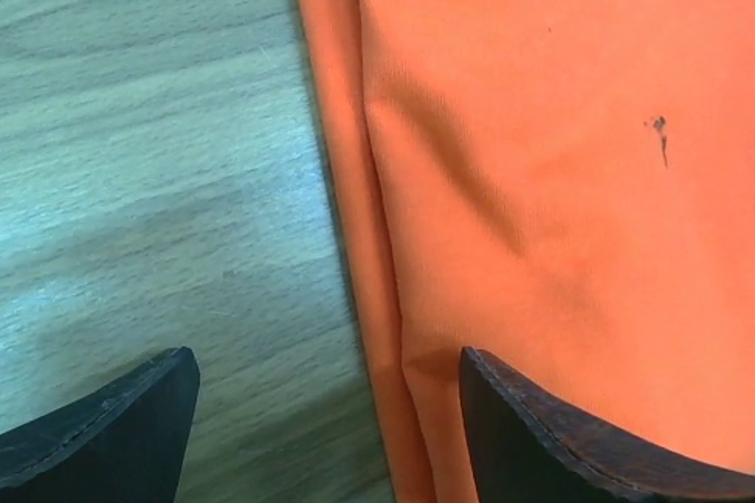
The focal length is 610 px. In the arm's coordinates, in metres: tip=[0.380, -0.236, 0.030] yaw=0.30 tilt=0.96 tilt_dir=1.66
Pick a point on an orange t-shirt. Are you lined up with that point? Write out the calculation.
Orange t-shirt: pixel (582, 107)
Where the gripper would land, going straight down: (313, 356)
Gap right in the image ≈ 0.075 m
Gap up in the image ≈ 0.069 m
Image right, in the arm's axes = (cos(yaw), sin(yaw)) = (cos(0.30), sin(0.30)) = (0.955, 0.296)
Image up, in the arm's axes = (-sin(yaw), cos(yaw)) = (-0.296, 0.955)
Move = gap right × image right + gap up × image up = 0.075 × (0.955, 0.296) + 0.069 × (-0.296, 0.955) = (0.051, 0.088) m
Goal = tip + move = (0.380, -0.236) + (0.051, 0.088) = (0.431, -0.148) m
Distance to move = √(0.051² + 0.088²) = 0.102 m
Lined up (within 0.02 m)? 0.102 ≥ 0.02, so no
